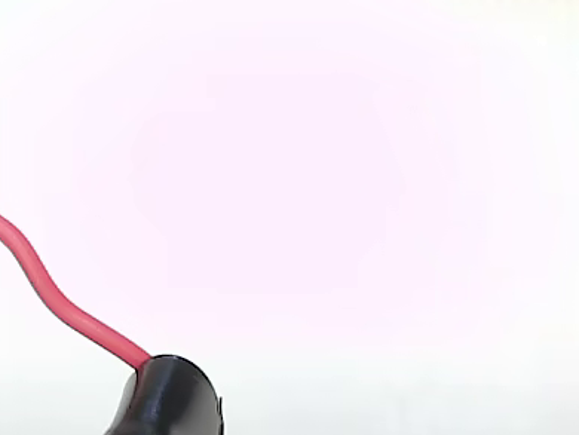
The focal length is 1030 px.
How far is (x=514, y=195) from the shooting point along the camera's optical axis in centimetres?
26.7

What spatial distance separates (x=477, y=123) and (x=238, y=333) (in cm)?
8.7

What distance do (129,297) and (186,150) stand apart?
0.140ft

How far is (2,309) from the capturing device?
24.6 centimetres

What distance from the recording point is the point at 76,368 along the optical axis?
24.2cm

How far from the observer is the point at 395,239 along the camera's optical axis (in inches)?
10.23

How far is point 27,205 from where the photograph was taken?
257 mm

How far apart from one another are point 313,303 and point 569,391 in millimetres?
69

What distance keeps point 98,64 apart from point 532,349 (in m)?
0.138

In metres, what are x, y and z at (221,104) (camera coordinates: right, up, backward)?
(-0.018, 0.030, -0.272)

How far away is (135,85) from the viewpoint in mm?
273

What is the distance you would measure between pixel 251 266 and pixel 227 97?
48 millimetres

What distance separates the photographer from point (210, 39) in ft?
0.917

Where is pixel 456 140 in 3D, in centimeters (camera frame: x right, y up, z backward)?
(4.5, 2.1, -27.2)

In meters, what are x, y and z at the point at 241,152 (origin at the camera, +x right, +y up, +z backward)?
(-0.012, 0.017, -0.267)

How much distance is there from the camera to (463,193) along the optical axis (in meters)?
0.266

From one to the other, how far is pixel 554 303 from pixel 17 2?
0.561ft

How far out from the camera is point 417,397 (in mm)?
244
